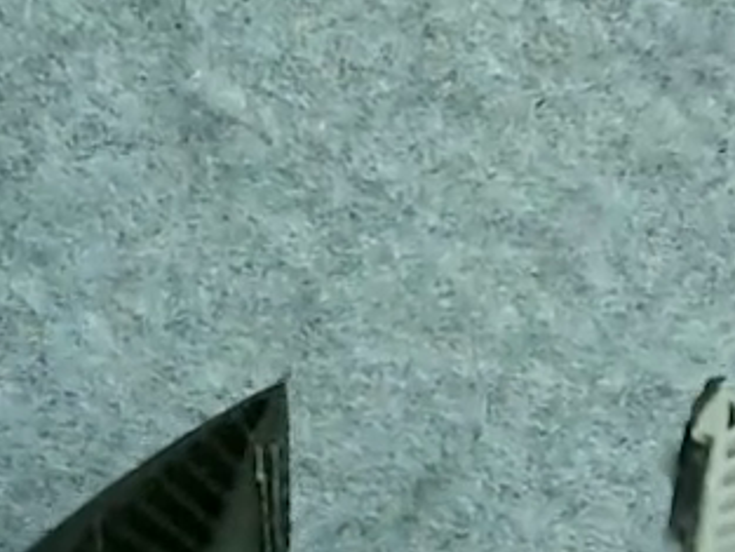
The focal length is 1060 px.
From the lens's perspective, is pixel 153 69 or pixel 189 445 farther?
pixel 153 69

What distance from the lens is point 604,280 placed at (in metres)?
0.18

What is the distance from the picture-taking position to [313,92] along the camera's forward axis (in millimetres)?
167

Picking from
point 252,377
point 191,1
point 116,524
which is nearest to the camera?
point 116,524

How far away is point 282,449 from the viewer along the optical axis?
0.13m

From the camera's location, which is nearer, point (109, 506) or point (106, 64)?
point (109, 506)

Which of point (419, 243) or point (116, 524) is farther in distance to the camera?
point (419, 243)

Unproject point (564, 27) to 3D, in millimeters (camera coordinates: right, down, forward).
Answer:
(31, -39, 166)

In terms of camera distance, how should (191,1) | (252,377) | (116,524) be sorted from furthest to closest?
(252,377), (191,1), (116,524)

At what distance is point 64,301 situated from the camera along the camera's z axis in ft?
0.58

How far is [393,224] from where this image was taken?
0.17 meters

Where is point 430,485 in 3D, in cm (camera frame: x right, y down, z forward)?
(1.1, 3.8, 19.1)

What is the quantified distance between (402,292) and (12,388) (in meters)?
0.07

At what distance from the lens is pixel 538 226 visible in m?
0.18

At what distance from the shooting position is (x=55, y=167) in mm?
169

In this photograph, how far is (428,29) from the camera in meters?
0.17

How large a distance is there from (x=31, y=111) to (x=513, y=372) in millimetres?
91

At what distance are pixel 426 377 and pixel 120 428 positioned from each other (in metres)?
0.05

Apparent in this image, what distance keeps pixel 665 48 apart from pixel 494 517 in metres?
0.09

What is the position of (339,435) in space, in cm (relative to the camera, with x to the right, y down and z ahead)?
(-0.5, 2.8, 18.7)

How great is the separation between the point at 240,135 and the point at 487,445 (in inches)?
2.75

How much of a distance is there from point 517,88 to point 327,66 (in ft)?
0.10

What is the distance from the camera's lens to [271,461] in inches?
4.91
